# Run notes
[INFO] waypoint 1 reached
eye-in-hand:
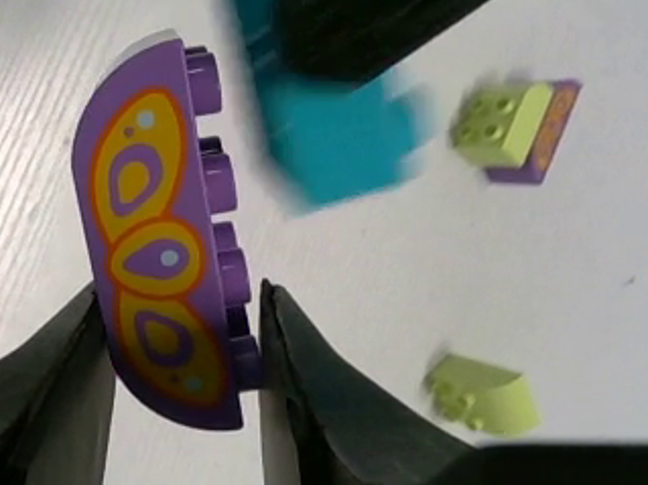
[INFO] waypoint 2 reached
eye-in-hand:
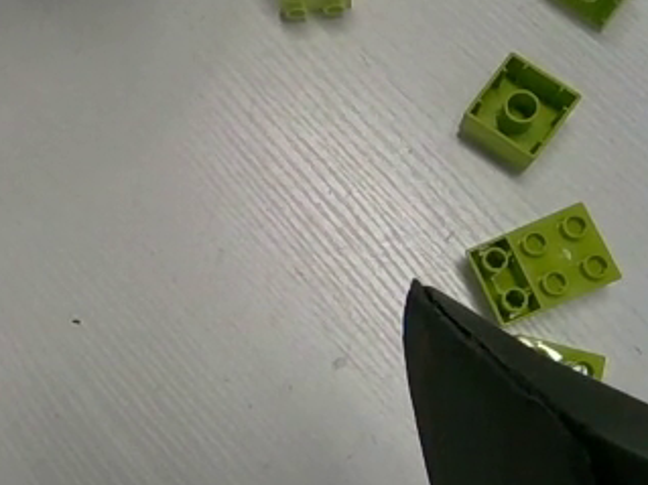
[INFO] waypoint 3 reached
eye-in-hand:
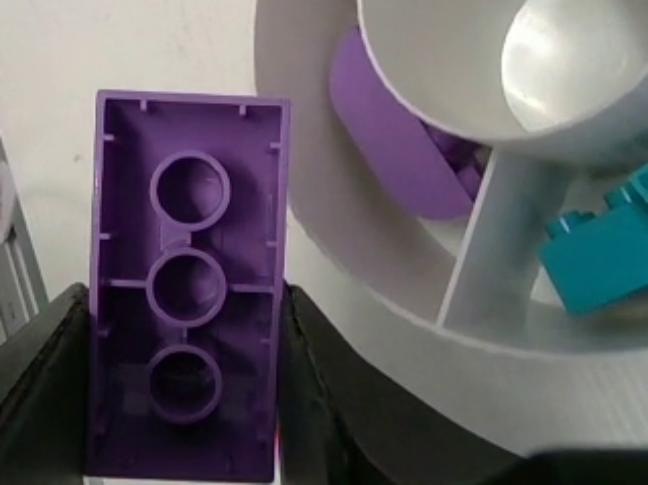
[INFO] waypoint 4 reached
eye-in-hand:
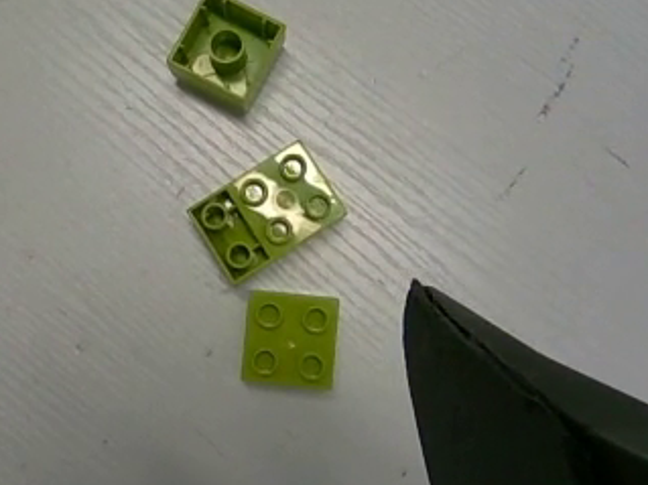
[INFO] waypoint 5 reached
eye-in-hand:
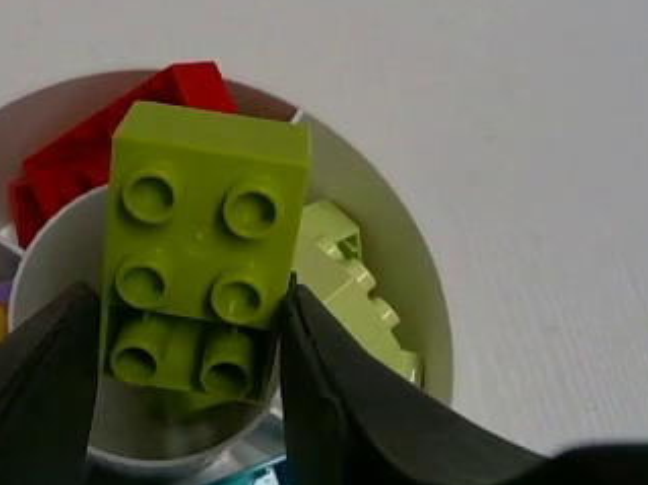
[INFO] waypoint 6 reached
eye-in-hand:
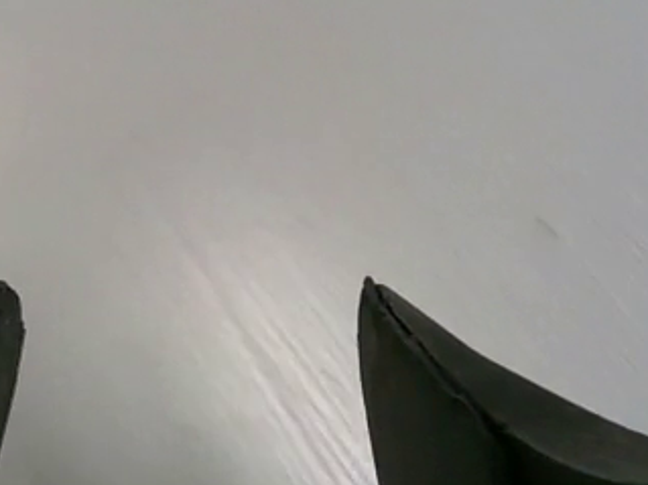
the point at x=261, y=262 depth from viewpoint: 343 millimeters
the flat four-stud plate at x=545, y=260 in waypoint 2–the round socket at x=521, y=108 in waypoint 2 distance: 63 millimeters
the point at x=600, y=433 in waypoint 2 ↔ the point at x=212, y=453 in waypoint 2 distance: 250 millimeters
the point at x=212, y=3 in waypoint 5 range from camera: 330 millimeters
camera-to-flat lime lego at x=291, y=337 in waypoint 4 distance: 277 millimeters
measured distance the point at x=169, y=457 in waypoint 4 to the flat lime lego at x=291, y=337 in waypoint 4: 66 millimeters
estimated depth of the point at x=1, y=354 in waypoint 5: 103 millimeters
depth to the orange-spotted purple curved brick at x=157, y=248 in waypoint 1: 118 millimeters
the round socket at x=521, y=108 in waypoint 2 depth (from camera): 329 millimeters
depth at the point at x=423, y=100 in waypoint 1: 416 millimeters
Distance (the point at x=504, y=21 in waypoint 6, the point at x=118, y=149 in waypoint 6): 192 millimeters
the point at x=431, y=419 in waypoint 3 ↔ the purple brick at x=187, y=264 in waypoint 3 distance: 60 millimeters
